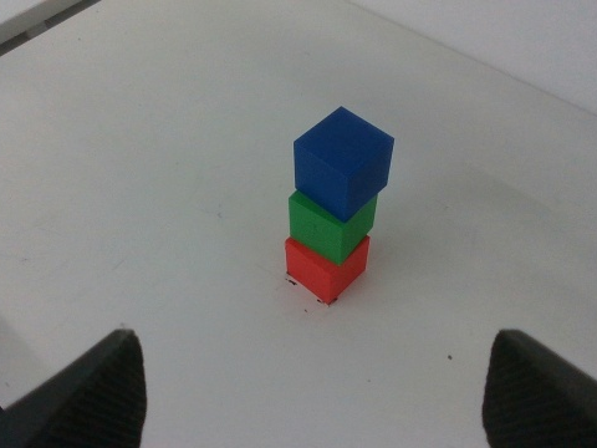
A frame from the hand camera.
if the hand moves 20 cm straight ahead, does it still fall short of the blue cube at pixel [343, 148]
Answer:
Yep.
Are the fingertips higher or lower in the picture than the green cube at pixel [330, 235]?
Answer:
Lower.
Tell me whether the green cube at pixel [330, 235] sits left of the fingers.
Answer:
Nope.
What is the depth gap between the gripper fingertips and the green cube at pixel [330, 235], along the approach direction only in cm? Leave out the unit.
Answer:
28.3
